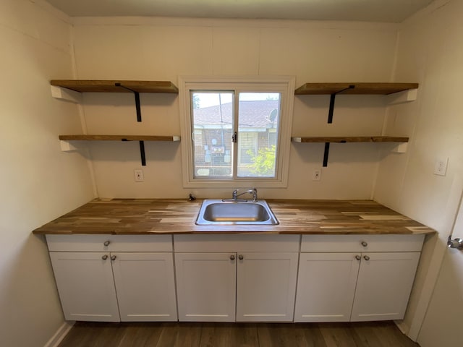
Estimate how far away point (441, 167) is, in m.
1.24
